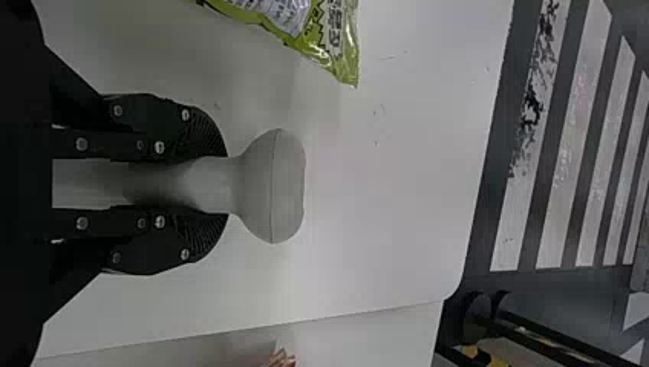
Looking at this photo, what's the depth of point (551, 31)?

2.22 m

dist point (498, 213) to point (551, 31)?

1.30 m

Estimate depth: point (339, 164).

0.32 m

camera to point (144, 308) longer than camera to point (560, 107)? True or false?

false

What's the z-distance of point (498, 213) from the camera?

2.10 m

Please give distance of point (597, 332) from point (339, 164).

5.21 m

